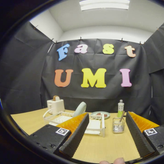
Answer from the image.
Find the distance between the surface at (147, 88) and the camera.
approximately 30.1 in
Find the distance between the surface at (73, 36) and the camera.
approximately 54.9 in
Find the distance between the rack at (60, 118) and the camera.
approximately 22.4 in
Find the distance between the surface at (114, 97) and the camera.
approximately 35.8 in
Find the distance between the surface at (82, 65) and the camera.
approximately 43.6 in
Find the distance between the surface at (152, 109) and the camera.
approximately 25.1 in
